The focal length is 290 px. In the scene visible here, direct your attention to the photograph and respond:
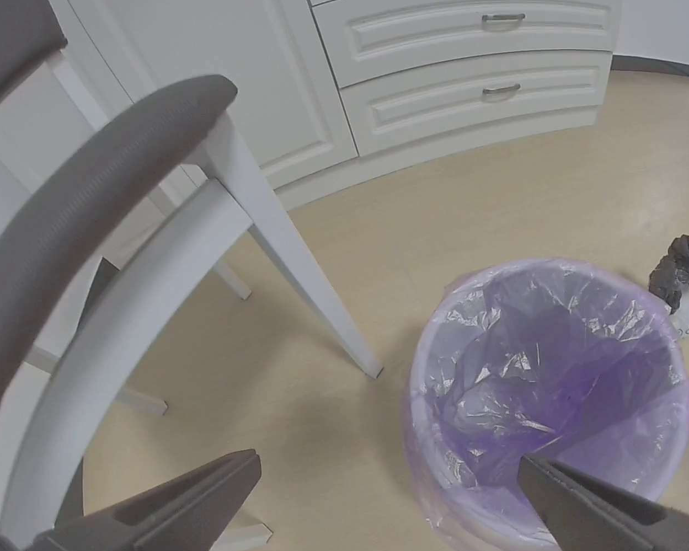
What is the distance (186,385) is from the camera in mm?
577

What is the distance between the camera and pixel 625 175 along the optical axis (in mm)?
533

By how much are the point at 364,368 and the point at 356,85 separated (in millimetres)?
585

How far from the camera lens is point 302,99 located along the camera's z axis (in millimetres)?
591

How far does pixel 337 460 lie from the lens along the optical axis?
0.389m

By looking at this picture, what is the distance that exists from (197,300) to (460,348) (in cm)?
70.6

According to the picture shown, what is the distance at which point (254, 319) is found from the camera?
24.38 inches

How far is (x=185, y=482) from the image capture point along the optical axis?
0.064 meters

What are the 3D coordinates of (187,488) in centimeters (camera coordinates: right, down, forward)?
(-4.5, 5.6, 6.0)

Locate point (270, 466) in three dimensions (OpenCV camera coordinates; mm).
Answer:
(-135, 315, 415)

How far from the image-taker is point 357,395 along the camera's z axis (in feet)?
1.456

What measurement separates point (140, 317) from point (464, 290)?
0.769ft

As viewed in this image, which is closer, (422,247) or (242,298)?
(422,247)

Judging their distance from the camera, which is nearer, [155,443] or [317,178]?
[155,443]

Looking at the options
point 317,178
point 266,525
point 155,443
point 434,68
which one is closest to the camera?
point 266,525

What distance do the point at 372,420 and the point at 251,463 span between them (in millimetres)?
373

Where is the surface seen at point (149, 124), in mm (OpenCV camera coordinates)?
(-94, -74, 118)

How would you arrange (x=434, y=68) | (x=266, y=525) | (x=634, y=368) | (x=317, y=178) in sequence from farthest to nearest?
(x=317, y=178), (x=434, y=68), (x=266, y=525), (x=634, y=368)

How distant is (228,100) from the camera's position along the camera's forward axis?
14.3 centimetres

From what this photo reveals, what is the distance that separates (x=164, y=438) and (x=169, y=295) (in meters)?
0.566

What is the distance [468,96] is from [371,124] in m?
0.252

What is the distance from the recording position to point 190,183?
68.1 centimetres

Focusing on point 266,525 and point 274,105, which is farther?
point 274,105
